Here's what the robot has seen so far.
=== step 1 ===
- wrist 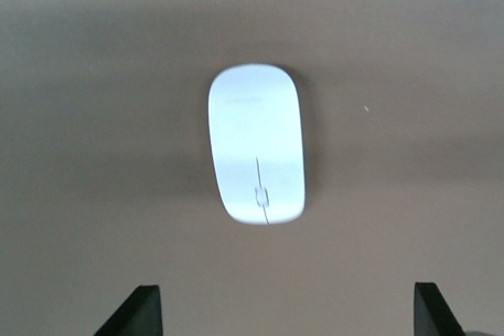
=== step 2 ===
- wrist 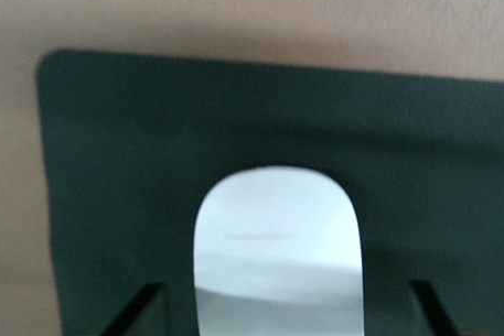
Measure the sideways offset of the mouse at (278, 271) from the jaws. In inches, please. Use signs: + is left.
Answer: +0.1
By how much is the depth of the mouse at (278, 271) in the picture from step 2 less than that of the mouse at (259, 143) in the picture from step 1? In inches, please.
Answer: 5.0
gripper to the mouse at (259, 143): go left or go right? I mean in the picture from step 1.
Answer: left
